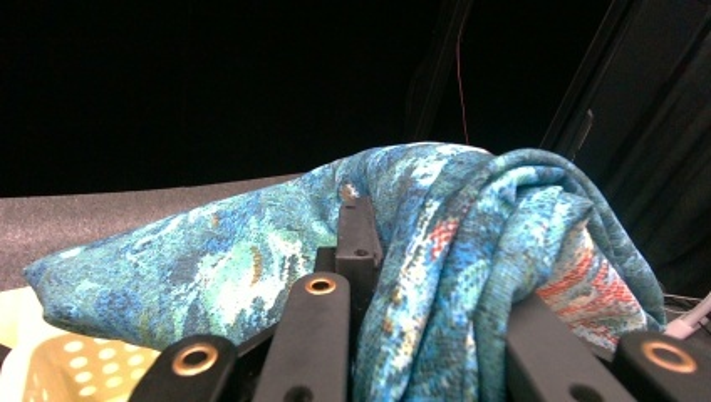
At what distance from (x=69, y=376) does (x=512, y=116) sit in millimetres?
1426

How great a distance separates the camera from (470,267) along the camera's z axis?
0.217 ft

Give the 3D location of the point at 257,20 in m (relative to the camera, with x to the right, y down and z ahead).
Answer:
(-0.303, -0.560, 1.128)

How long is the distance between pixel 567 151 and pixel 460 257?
4.985 feet

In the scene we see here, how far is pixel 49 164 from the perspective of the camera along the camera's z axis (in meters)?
1.167

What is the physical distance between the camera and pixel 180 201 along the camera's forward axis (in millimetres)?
1413

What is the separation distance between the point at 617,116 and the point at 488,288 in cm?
183.6

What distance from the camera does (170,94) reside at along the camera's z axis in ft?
3.834

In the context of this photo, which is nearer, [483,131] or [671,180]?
[483,131]

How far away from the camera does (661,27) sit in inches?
50.69

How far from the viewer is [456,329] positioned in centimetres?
6.2

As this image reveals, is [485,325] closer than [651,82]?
Yes

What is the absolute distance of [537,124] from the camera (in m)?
1.303

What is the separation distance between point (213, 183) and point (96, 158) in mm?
396

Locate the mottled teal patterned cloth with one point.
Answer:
(252, 258)

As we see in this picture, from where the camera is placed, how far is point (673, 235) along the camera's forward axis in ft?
5.436

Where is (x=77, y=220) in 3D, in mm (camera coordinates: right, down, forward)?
(-949, 67, 1239)

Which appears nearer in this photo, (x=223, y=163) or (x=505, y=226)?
(x=505, y=226)
